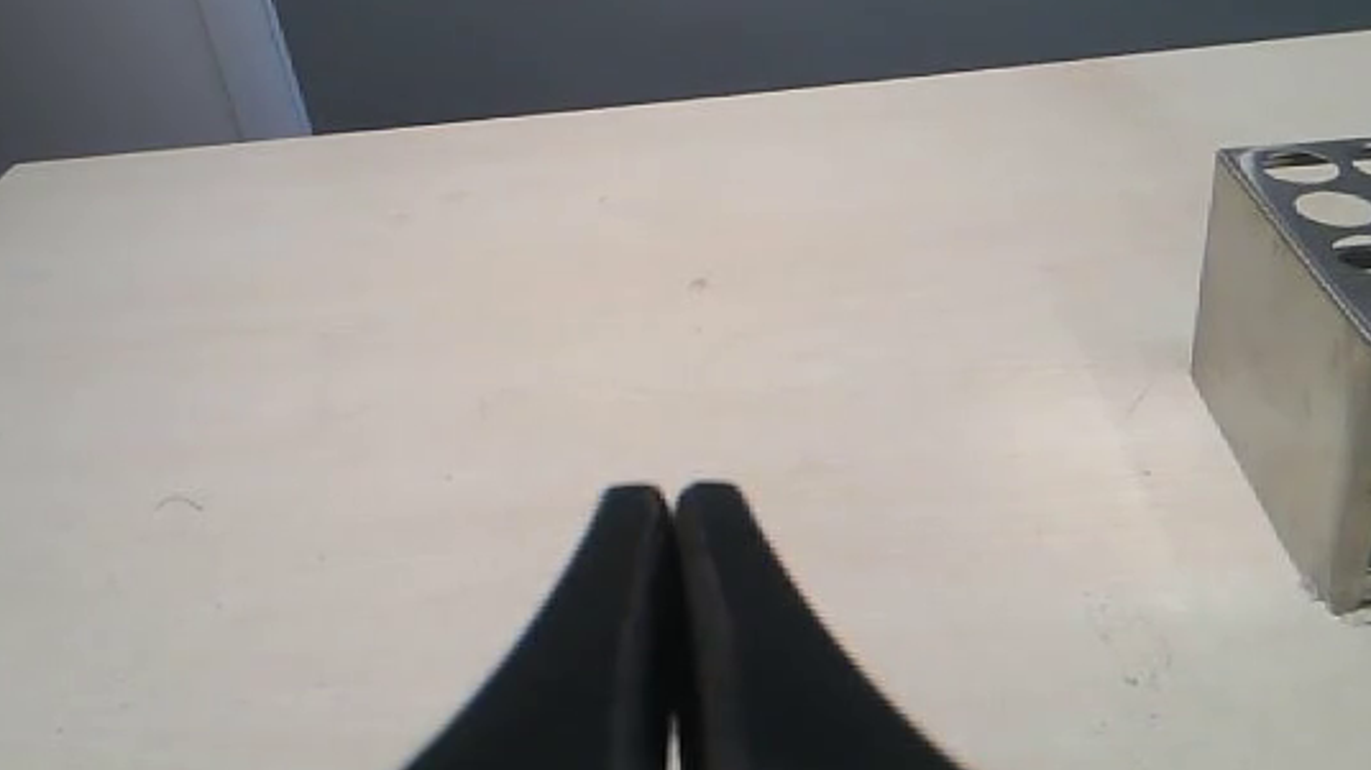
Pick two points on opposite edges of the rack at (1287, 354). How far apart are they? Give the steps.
True size ≈ 14.7 cm
Edge pixels: (1335, 141), (1335, 612)
Size in pixels = 612 - 141 = 471 px
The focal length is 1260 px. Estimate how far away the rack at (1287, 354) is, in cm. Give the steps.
Depth = focal length × true size / size in pixels = 1260 × 14.7 / 471 = 39.3 cm
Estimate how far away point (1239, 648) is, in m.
0.341
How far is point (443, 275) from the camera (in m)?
0.569
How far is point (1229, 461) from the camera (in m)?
0.405
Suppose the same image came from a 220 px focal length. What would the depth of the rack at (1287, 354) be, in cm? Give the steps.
Depth = focal length × true size / size in pixels = 220 × 14.7 / 471 = 6.9 cm
